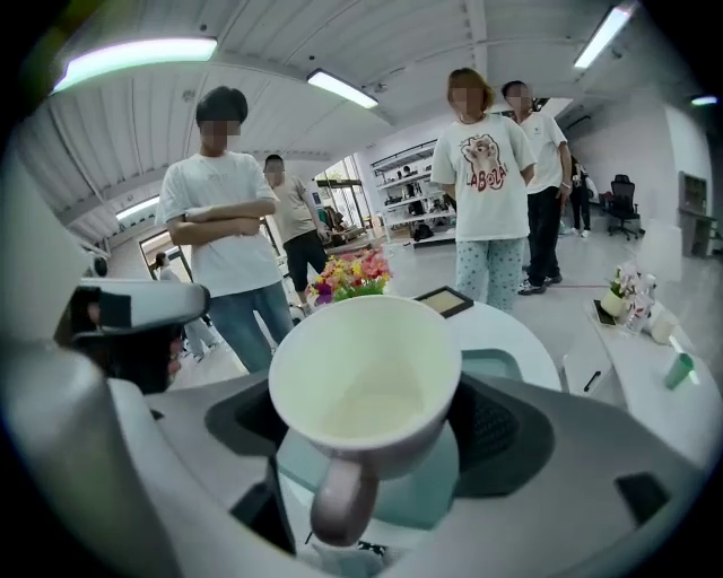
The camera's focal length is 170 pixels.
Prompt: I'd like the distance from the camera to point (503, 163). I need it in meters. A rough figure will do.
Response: It's roughly 0.50 meters from the lens.

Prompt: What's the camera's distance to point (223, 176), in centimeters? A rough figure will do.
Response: Depth: 48 centimeters.

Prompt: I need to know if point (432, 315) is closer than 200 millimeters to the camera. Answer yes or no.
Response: yes

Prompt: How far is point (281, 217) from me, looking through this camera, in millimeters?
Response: It's roughly 1404 millimeters from the lens.

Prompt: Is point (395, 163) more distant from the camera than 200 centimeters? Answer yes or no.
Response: yes

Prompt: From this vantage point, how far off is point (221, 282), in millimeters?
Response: I'd say 485 millimeters.

